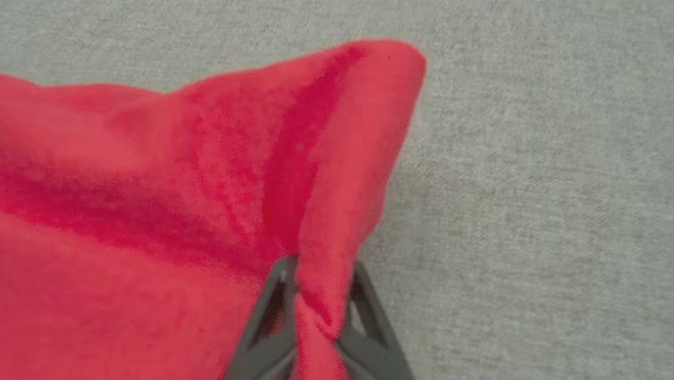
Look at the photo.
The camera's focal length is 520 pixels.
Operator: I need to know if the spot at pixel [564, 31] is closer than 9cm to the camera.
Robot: No.
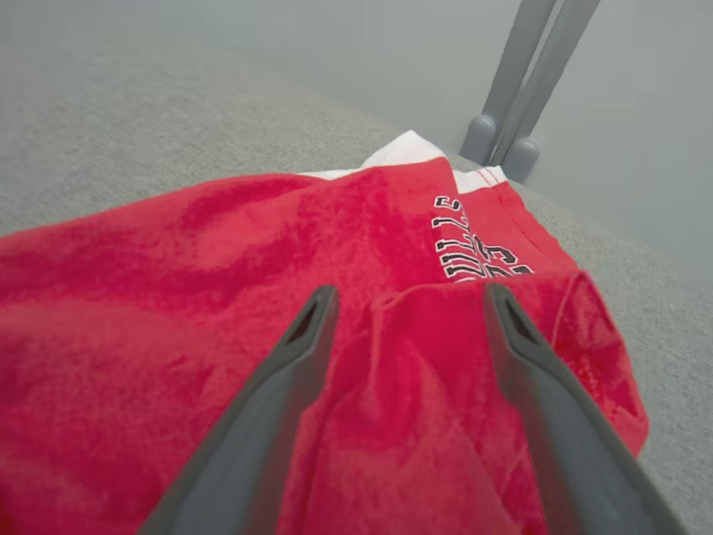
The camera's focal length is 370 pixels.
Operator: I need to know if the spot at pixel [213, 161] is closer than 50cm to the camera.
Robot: Yes.
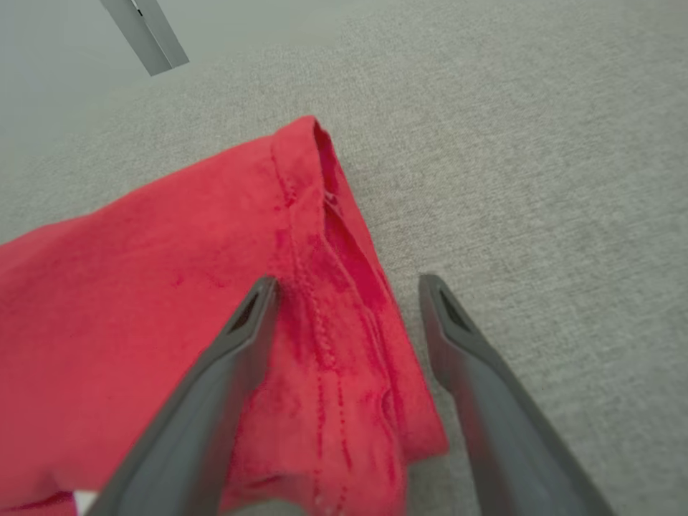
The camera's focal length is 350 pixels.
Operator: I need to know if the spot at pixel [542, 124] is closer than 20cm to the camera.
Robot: Yes.
